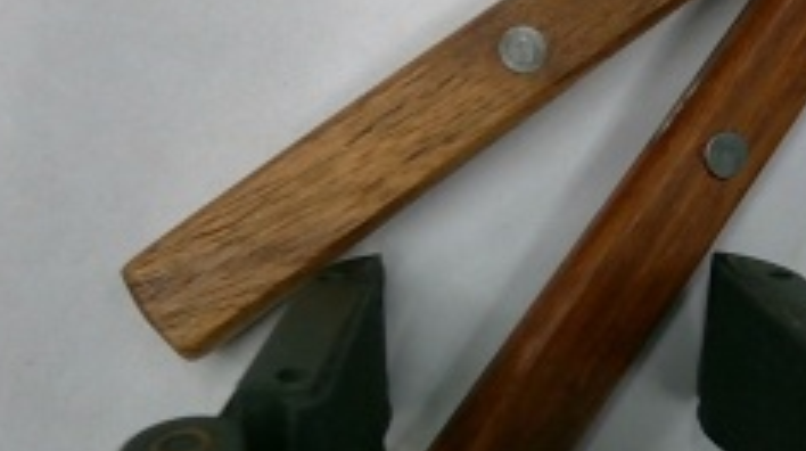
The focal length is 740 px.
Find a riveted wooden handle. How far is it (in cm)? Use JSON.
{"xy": [507, 442], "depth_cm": 9.9}
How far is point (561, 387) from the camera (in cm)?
9.9
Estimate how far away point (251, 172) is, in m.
0.10
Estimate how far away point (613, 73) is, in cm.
10.5
